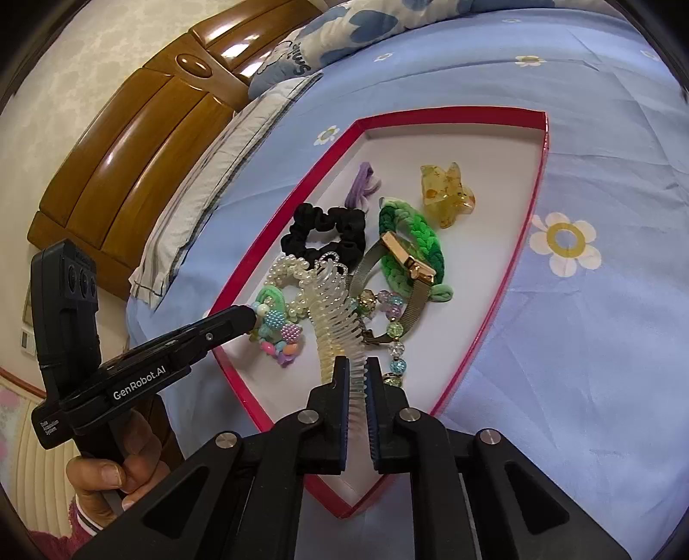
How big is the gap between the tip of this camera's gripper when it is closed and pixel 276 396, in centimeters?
7.9

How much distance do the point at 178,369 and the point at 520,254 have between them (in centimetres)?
19.6

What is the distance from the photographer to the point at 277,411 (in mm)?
169

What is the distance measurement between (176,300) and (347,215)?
1.150 ft

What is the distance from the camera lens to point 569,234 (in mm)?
112

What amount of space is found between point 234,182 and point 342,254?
0.44 meters

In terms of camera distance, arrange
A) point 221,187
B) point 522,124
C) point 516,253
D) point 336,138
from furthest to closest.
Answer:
1. point 221,187
2. point 336,138
3. point 522,124
4. point 516,253

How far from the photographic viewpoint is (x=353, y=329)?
0.15 m

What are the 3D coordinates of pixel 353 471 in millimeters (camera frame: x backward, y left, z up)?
(-122, -2, -96)

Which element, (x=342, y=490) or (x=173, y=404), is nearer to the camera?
(x=342, y=490)

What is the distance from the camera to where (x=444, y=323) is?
137mm

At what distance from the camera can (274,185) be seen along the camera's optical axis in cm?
34.8

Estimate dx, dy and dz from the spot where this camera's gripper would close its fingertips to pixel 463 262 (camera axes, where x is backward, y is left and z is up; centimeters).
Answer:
(-1.8, -6.6, 5.6)

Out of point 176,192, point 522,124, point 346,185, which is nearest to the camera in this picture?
point 522,124

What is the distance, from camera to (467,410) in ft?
0.36

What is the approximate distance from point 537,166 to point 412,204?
0.342 ft

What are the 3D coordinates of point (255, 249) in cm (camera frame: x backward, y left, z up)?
(-24.0, 9.1, 4.4)

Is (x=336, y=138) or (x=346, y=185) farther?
(x=336, y=138)

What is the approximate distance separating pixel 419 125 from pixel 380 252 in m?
0.16

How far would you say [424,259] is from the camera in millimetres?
143

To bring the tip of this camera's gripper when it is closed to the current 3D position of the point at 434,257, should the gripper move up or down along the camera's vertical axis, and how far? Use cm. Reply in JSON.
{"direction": "up", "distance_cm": 5.9}

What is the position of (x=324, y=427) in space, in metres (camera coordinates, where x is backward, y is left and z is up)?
(-0.077, 0.008, -0.042)

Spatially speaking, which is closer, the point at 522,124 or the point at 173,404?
the point at 522,124

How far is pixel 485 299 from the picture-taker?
0.13 metres

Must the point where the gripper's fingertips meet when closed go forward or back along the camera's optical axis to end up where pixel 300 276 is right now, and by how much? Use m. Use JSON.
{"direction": "forward", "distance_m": 0.060}

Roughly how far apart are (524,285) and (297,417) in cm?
12.5

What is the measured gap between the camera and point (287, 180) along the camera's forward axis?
0.33 m
